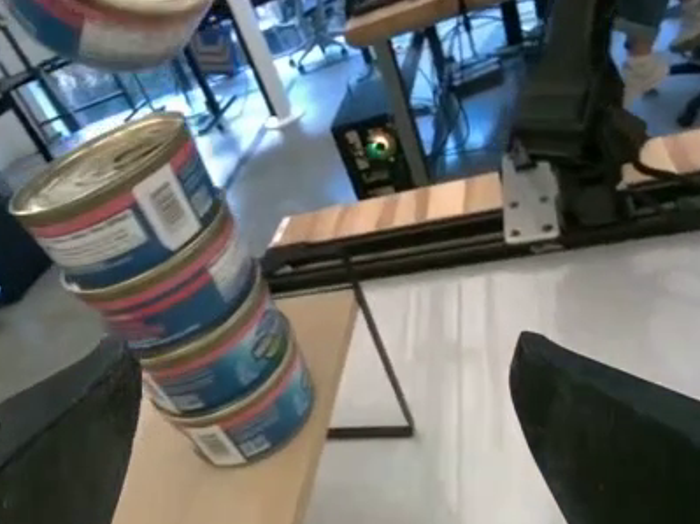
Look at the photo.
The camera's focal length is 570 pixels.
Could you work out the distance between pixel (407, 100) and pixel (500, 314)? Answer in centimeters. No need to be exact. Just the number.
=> 151
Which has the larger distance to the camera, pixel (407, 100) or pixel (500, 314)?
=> pixel (407, 100)
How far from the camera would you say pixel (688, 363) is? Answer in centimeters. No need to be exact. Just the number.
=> 44
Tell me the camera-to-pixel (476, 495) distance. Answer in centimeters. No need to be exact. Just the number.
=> 40
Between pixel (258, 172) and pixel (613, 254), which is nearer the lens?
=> pixel (613, 254)
